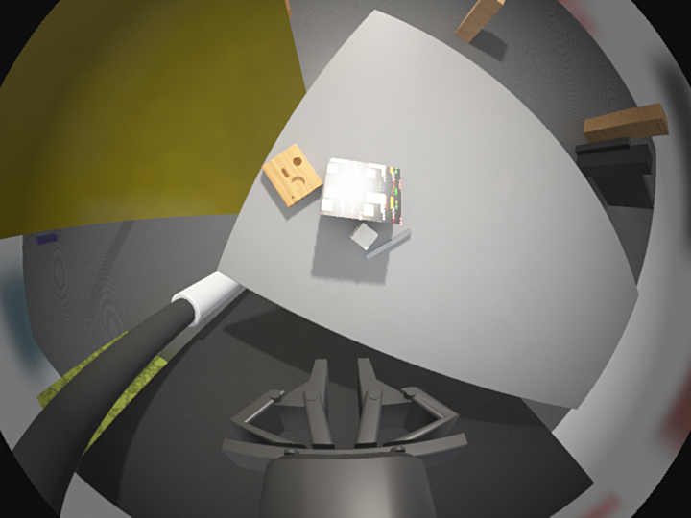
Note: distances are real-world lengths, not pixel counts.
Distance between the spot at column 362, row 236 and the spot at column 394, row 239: 7.8 centimeters
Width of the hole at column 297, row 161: 1.9 centimeters
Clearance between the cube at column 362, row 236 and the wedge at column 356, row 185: 0.6 centimeters
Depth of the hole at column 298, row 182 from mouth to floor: 0.5 centimeters
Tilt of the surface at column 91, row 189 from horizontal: 90 deg
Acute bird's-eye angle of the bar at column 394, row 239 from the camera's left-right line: 32 deg
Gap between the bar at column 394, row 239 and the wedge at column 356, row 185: 2.6 centimeters
